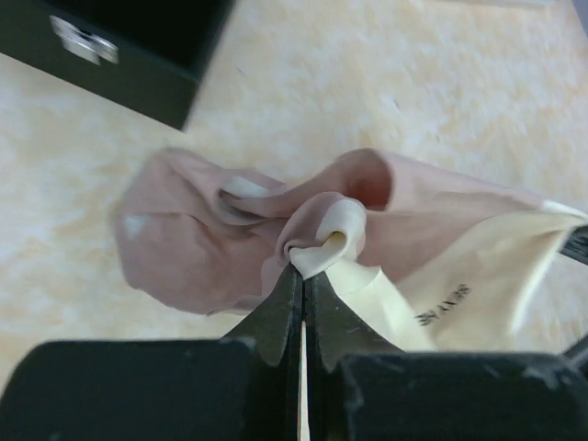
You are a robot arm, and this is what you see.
The point at (x=285, y=185) and the point at (x=397, y=66): which is further from the camera?
The point at (x=397, y=66)
What distance separates the point at (x=2, y=53) from the camera? [centimeters]
26.9cm
Range to the point at (x=171, y=147)? [centimeters]
30.0cm
What's the distance to the point at (x=286, y=175) from the camera position? [centimeters]
33.0cm
Give the depth of the point at (x=21, y=197) relative to the camera. [centimeters]
25.9cm
What's the spatial distance between the point at (x=2, y=53) and the point at (x=285, y=185)? [centimeters]
21.3cm
Next, the distance between the point at (x=181, y=293) and the point at (x=397, y=66). [centimeters]
30.1cm
